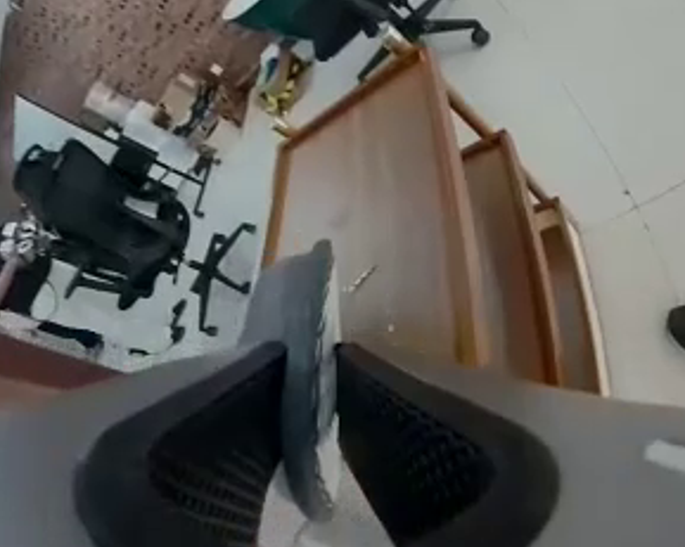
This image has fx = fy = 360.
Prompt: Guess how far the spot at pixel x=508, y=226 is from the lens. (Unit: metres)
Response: 0.499 metres

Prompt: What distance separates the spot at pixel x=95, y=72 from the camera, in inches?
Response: 103.8 inches

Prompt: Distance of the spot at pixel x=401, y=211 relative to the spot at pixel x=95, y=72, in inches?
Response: 150.6 inches

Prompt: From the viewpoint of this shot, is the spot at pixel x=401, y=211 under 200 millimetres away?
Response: no

